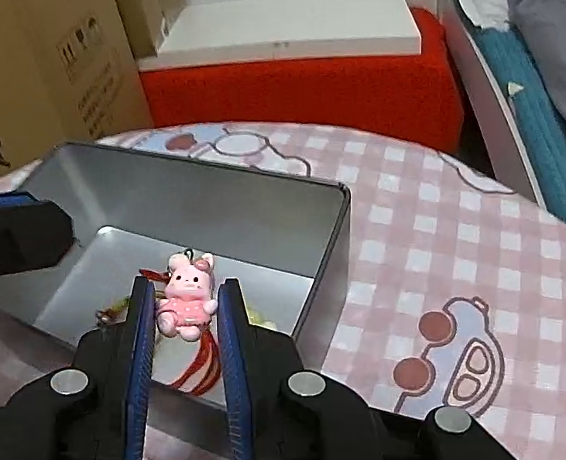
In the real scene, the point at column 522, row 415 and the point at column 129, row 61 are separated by 101.4 cm, point to point.
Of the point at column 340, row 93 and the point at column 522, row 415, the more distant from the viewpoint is the point at column 340, row 93.
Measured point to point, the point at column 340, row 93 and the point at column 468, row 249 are 88.4 cm apart.
